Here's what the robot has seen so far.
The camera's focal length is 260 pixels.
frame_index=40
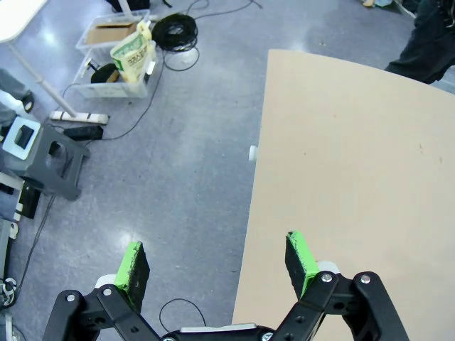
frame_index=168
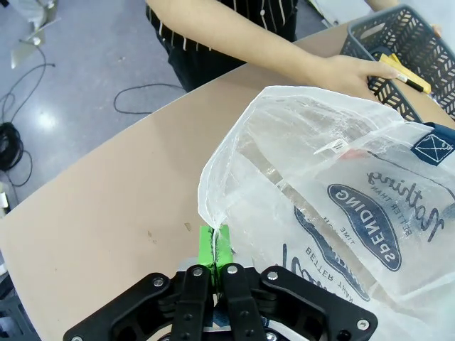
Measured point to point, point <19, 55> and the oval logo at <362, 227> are 2.6 m apart.
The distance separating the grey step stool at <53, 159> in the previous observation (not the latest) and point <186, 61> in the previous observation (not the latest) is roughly 1.2 m.
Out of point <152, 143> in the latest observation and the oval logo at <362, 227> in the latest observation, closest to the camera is the oval logo at <362, 227> in the latest observation.
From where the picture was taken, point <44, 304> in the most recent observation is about 0.3 m away.
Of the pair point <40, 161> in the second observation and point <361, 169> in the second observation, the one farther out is point <40, 161> in the second observation.
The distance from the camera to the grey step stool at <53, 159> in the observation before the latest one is 1.6 m.
